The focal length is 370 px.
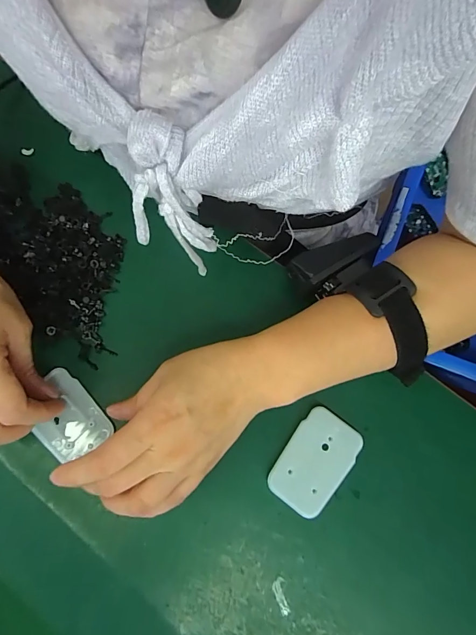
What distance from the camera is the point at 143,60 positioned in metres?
0.165

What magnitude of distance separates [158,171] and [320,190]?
0.080m

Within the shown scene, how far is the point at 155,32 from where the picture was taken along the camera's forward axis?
6.17 inches

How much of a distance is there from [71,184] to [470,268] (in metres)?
0.320

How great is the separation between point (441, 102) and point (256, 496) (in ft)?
0.837

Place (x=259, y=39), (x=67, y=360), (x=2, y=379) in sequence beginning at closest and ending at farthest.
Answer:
(x=259, y=39), (x=2, y=379), (x=67, y=360)

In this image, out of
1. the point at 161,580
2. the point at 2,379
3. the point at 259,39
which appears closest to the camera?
the point at 259,39

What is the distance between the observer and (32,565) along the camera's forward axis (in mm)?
261

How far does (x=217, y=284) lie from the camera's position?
318mm

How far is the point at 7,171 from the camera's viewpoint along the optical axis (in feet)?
1.080

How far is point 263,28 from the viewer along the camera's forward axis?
142 millimetres

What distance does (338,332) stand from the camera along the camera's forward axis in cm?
23.6

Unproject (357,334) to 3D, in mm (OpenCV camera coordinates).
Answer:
(75, 11, 235)

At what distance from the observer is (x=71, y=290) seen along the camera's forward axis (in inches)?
11.56

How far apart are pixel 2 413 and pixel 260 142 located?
0.695 ft

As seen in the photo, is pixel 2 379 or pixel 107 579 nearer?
pixel 2 379

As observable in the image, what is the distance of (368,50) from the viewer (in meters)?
0.130

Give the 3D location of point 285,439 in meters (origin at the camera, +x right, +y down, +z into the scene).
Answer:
(0.034, 0.089, 0.271)

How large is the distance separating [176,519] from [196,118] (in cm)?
25.2

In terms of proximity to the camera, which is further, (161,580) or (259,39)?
(161,580)

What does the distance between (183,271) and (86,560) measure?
22.4 centimetres

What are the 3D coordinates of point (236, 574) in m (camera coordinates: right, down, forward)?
(-0.001, 0.173, 0.250)

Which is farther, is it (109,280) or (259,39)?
(109,280)
